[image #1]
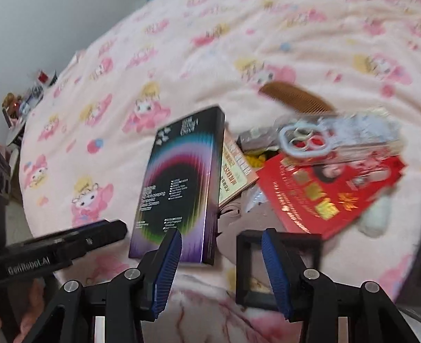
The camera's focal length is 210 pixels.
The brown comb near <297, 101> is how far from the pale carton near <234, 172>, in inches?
5.4 inches

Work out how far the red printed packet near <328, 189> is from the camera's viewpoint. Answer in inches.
6.5 inches

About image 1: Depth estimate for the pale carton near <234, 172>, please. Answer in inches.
8.0 inches

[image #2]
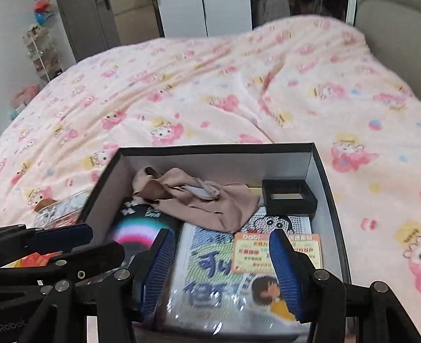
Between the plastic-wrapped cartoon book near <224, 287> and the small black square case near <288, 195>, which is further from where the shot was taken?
The small black square case

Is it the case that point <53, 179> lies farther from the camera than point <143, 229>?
Yes

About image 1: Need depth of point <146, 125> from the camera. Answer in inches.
12.2 inches

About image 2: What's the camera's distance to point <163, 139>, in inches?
17.9 inches

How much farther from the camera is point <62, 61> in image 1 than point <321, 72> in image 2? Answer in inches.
27.0 inches

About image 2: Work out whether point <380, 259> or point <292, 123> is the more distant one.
Point <292, 123>

